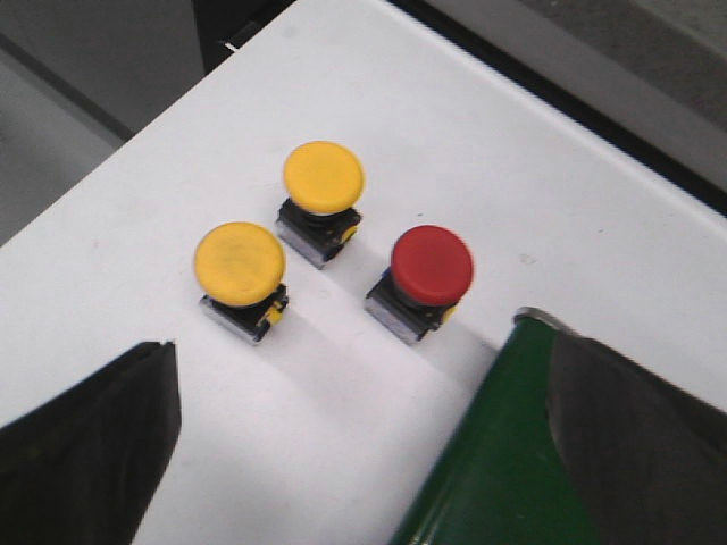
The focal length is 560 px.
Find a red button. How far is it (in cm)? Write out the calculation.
Location: (433, 267)
Edges: (402, 235), (461, 295)
Span in pixels = √((461 - 402)² + (295 - 235)²) = 84 px
True span ≈ 3.7 cm
Depth = focal length · true span / span in pixels = 560 · 3.7 / 84 = 24.7 cm
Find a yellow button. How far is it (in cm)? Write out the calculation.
Location: (239, 258)
Edges: (194, 264), (284, 264)
Span in pixels = 284 - 194 = 90 px
True span ≈ 3.7 cm
Depth = focal length · true span / span in pixels = 560 · 3.7 / 90 = 23.0 cm
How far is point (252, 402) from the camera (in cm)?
28.2
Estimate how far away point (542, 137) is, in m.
0.379
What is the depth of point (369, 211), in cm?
33.7
